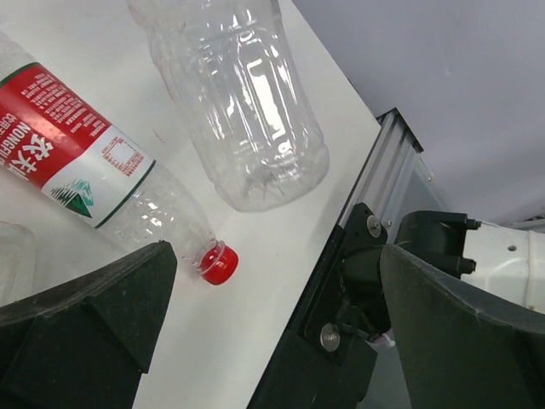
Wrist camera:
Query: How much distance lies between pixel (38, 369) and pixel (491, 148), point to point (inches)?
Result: 26.5 inches
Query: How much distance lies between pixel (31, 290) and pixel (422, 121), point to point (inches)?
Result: 22.8 inches
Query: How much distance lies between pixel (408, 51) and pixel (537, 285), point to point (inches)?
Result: 15.0 inches
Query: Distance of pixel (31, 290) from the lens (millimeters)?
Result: 246 millimeters
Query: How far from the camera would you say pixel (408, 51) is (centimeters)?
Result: 53.6 centimeters
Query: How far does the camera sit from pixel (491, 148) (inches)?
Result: 23.3 inches
